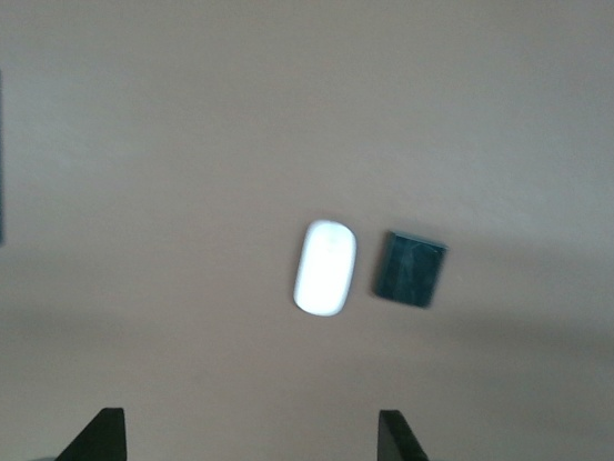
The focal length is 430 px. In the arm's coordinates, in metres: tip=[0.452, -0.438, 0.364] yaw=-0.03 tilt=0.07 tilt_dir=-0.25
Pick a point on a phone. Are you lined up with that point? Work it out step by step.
Phone: pixel (410, 270)
Where the gripper would land: (250, 292)
Offset right in the picture ≈ 0.195 m
Offset up in the picture ≈ 0.023 m
Picture right, in the arm's axes = (cos(yaw), sin(yaw)) = (cos(-0.03), sin(-0.03)) = (1.000, -0.030)
Picture up, in the arm's axes = (-sin(yaw), cos(yaw)) = (0.030, 1.000)
Move = offset right × picture right + offset up × picture up = 0.195 × (1.000, -0.030) + 0.023 × (0.030, 1.000) = (0.196, 0.017) m
Target = tip + move = (0.452, -0.438) + (0.196, 0.017) = (0.648, -0.421) m
Distance to move = √(0.196² + 0.017²) = 0.197 m
Lined up (within 0.02 m)? 0.197 ≥ 0.02, so no
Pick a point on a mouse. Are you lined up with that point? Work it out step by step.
Mouse: pixel (324, 268)
Where the gripper would land: (250, 292)
Offset right in the picture ≈ 0.088 m
Offset up in the picture ≈ 0.029 m
Picture right, in the arm's axes = (cos(yaw), sin(yaw)) = (cos(-0.03), sin(-0.03)) = (1.000, -0.030)
Picture up, in the arm's axes = (-sin(yaw), cos(yaw)) = (0.030, 1.000)
Move = offset right × picture right + offset up × picture up = 0.088 × (1.000, -0.030) + 0.029 × (0.030, 1.000) = (0.089, 0.026) m
Target = tip + move = (0.452, -0.438) + (0.089, 0.026) = (0.541, -0.412) m
Distance to move = √(0.089² + 0.026²) = 0.093 m
Lined up (within 0.02 m)? 0.093 ≥ 0.02, so no
